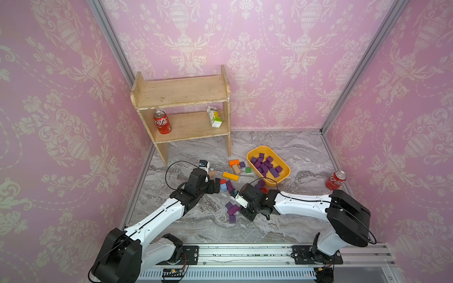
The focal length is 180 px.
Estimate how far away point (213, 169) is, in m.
1.033
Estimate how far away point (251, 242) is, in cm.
79.0
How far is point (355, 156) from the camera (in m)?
0.948
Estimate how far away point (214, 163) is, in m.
1.059
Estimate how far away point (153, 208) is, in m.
0.892
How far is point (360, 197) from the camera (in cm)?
93.1
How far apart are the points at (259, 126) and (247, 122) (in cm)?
9.7
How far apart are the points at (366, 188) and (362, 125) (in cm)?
33.3
